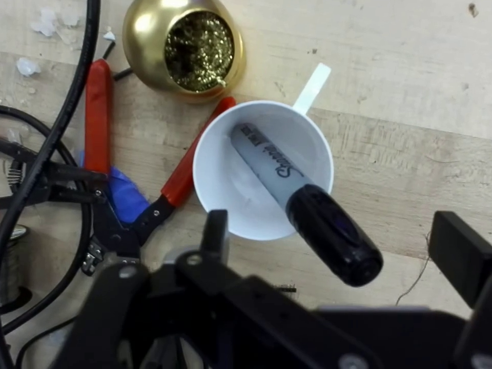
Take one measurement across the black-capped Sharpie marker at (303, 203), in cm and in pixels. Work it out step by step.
Physical size ≈ 2.1 cm
Edge pixels: (287, 218), (321, 188)
Size in the image = √((321 − 287)² + (218 − 188)²) = 45 px
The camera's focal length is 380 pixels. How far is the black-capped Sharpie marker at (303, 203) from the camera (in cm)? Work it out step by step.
Distance = focal length × physical size / size in the image = 380 × 2.1 / 45 = 17.7 cm
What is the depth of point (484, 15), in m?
0.246
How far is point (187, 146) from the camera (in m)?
0.279
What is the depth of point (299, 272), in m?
0.285
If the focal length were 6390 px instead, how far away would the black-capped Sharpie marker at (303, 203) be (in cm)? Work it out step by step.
Distance = focal length × physical size / size in the image = 6390 × 2.1 / 45 = 298.2 cm
